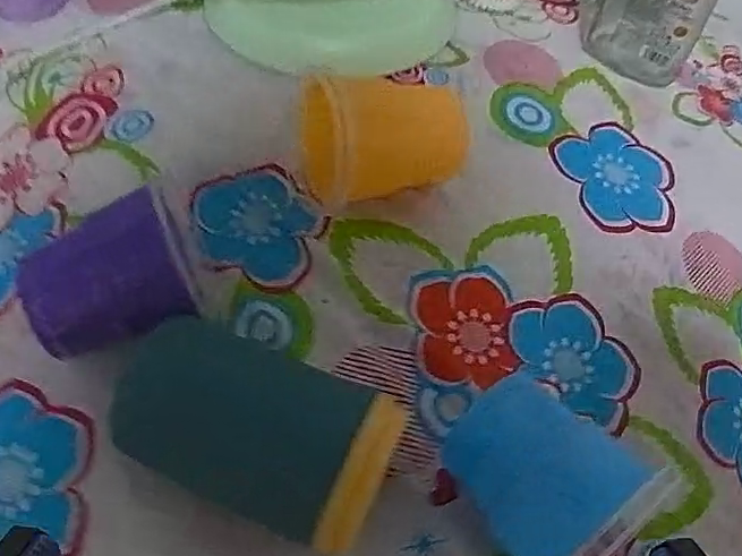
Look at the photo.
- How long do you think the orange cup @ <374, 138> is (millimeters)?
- ~91 mm
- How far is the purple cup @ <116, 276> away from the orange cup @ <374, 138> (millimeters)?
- ~137 mm
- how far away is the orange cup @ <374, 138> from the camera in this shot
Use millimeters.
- ~324 mm
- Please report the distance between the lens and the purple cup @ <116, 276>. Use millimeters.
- ~275 mm
